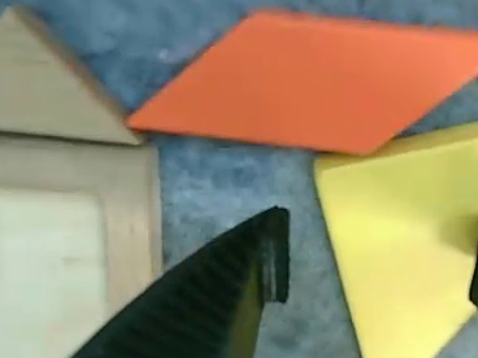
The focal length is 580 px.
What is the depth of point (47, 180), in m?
0.118
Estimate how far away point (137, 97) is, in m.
0.114
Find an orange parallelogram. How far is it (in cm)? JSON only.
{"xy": [320, 79], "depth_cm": 10.4}
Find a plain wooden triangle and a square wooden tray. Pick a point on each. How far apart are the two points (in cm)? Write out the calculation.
Plain wooden triangle: at (21, 82), depth: about 10.9 cm
Square wooden tray: at (135, 195), depth: about 11.8 cm
Gap across the image: about 2.9 cm
Depth gap = 11.8 - 10.9 = 0.9 cm
Total distance = sqrt(gap across the image^2 + depth gap^2) = sqrt(2.9^2 + 0.9^2) = 3.0 cm
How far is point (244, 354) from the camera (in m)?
0.098
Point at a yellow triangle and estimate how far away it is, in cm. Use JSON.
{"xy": [453, 195], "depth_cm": 11.6}
